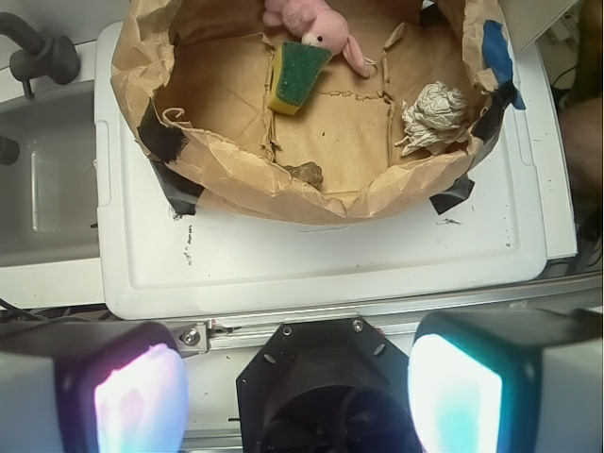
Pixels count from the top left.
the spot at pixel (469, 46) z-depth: 7.3 in
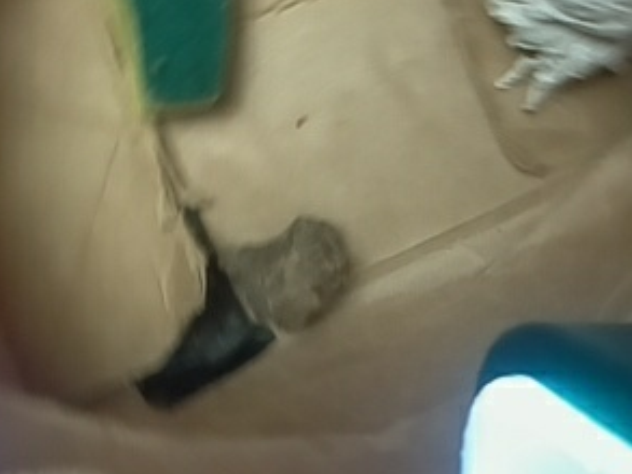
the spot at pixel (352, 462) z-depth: 7.0 in
